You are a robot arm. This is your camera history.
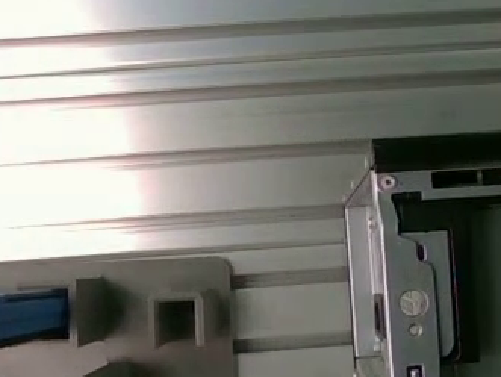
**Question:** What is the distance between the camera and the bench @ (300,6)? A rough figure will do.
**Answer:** Close to 0.39 m.

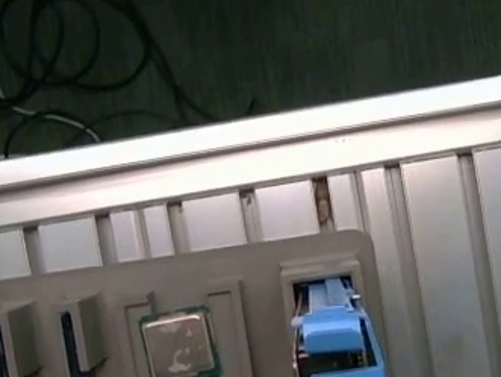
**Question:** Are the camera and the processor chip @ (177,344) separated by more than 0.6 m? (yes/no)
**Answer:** no

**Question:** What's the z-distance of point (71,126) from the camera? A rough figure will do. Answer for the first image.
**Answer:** Roughly 0.40 m.

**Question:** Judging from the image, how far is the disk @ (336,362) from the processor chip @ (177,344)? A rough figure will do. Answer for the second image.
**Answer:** Roughly 0.16 m in a straight line.

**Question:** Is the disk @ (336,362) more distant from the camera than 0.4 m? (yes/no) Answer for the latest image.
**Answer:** no

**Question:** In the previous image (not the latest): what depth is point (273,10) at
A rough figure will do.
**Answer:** 0.39 m.

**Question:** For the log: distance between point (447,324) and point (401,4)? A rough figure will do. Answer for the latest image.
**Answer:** That's roughly 0.95 m.

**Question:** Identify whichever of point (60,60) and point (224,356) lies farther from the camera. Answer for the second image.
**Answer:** Point (60,60) is further.

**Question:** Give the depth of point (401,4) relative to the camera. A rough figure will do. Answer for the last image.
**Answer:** Around 1.14 m.

